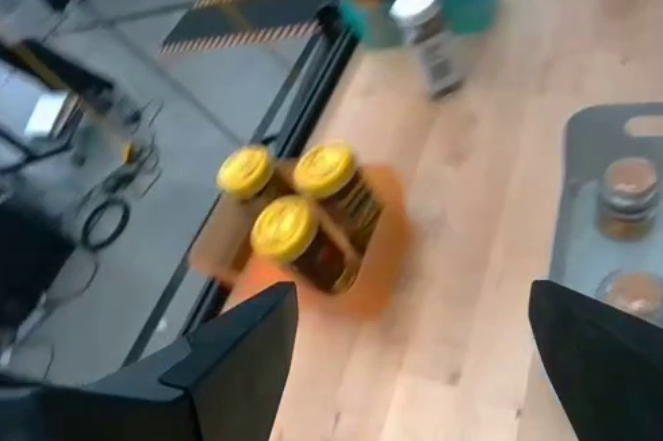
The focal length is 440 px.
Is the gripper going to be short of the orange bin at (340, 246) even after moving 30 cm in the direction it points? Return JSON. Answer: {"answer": false}
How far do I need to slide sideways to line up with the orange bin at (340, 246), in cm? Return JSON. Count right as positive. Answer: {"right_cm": -3.4}
